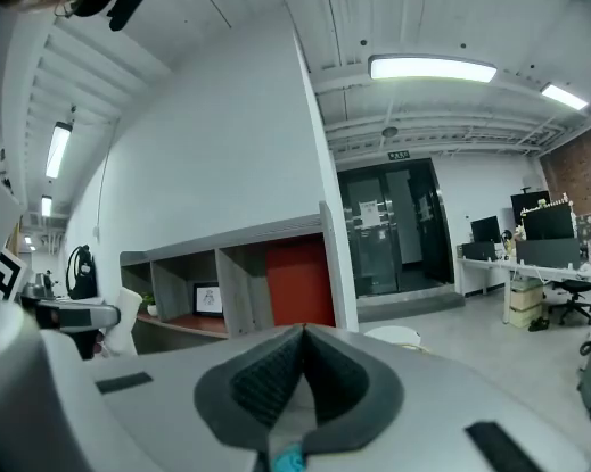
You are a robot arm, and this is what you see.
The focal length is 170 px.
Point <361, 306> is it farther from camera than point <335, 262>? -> yes
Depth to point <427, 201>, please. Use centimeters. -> 275cm
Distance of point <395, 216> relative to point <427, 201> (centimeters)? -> 73cm
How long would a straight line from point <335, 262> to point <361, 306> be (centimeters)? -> 297cm
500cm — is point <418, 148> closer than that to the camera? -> yes
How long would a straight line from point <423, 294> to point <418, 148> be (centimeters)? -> 253cm
